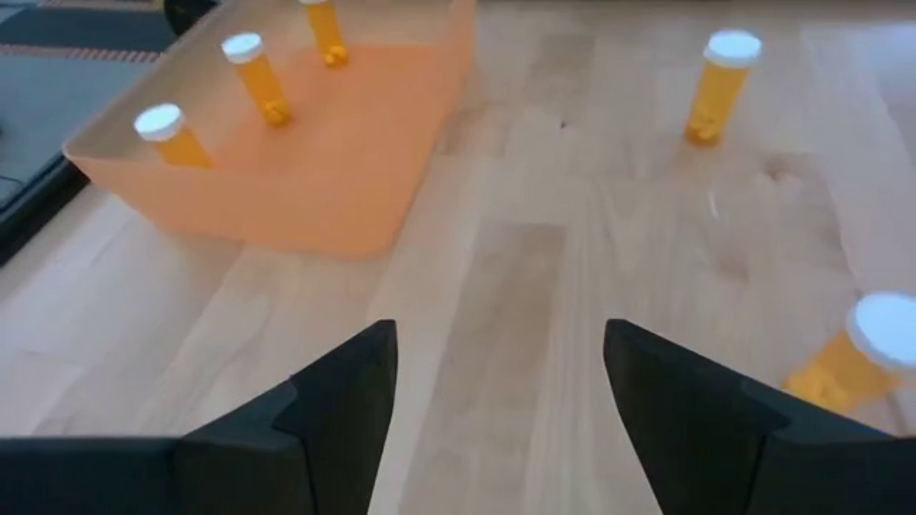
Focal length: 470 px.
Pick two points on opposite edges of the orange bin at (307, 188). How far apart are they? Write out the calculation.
Real span ≈ 20.7 cm
Edge pixels: (83, 129), (441, 129)
Span in the image = 441 - 83 = 358 px
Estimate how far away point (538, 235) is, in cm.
26.2
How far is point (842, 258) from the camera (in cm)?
23.0
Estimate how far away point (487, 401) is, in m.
0.207
